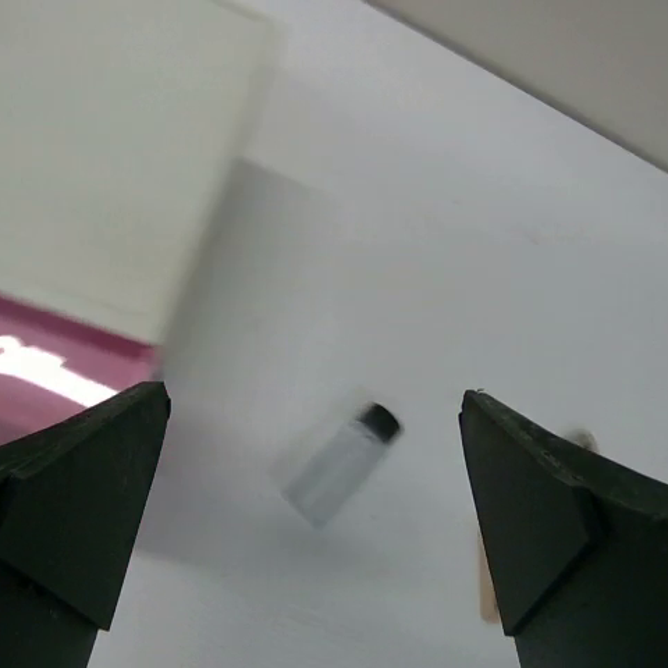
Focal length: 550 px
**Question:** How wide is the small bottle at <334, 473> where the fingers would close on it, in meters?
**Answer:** approx. 0.040 m

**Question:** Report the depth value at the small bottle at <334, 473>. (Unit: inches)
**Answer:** approx. 15.6 in

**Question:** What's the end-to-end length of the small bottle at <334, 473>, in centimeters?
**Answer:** approx. 9.4 cm

